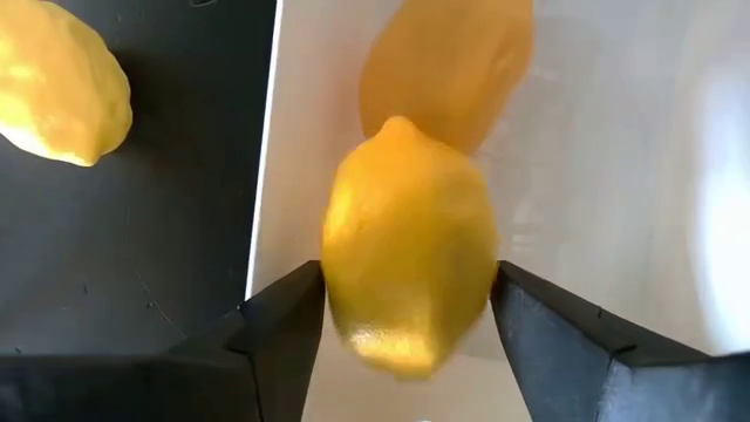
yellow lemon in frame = 1.
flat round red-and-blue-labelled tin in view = 0.
